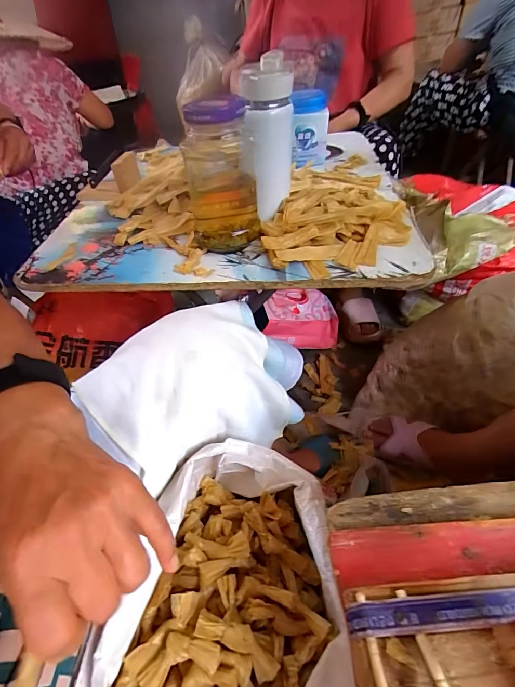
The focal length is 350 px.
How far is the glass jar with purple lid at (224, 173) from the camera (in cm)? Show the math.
Opposite edges: (209, 98), (228, 252)
Real span: about 20.6 cm
Span in pixels = sqrt((228 - 209)^2 + (252 - 98)^2) = 155 px
Distance from the camera = focal length * real span / span in pixels = 350 * 20.6 / 155 = 46.5 cm
